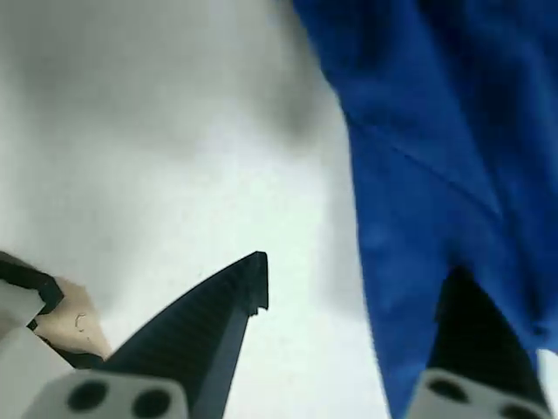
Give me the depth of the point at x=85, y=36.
5.4 inches
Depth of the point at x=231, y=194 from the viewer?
6.3 inches
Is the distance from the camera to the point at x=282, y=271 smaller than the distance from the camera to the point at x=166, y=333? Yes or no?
no
